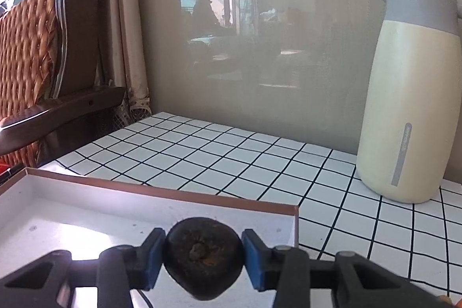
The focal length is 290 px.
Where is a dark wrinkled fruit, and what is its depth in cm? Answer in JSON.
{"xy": [203, 263], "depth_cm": 12.0}
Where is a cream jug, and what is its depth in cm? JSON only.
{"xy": [416, 95], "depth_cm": 25.2}
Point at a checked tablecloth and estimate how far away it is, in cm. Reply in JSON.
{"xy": [251, 154], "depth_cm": 44.3}
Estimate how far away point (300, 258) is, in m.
0.086
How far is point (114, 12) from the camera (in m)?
0.580
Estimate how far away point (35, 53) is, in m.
0.564
